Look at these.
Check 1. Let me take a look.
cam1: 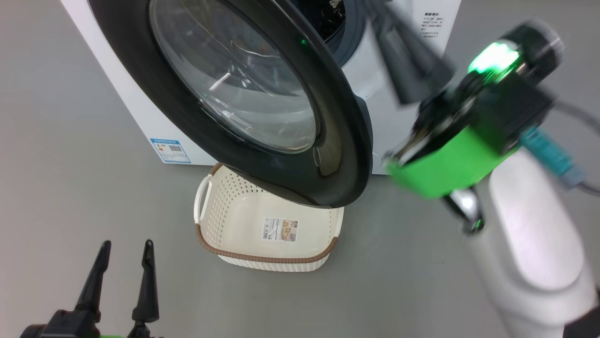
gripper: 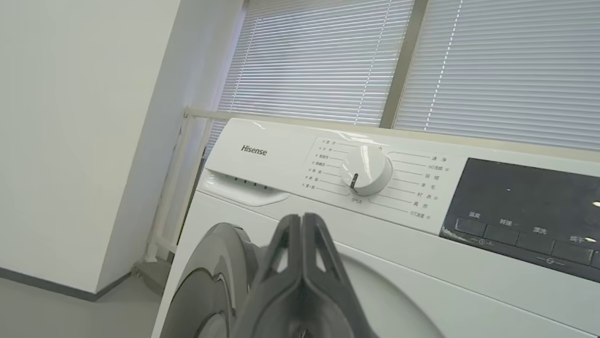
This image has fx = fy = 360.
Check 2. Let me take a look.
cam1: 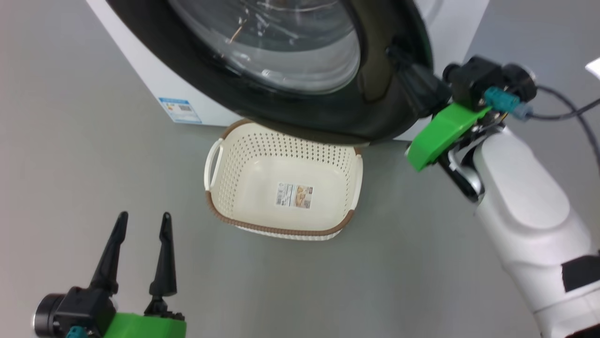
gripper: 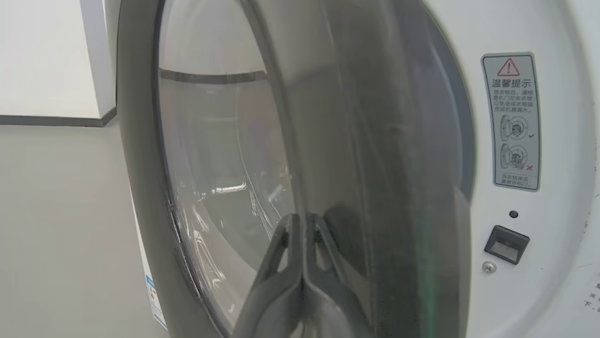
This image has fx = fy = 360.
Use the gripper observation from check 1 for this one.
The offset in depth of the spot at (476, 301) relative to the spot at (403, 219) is -4.8 cm.
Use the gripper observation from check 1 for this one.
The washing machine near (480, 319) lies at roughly 28.3 cm from the camera.
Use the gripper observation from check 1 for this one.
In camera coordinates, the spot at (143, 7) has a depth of 126.7 cm.
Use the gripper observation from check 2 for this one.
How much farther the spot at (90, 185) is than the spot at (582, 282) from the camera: 84.5 cm.
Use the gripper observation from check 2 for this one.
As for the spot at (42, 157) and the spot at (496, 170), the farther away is the spot at (42, 157).
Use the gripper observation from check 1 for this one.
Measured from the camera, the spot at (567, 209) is 27.7 cm away.
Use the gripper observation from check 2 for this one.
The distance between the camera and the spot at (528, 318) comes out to 20.9 cm.
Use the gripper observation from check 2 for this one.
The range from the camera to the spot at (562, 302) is 19.2 cm.
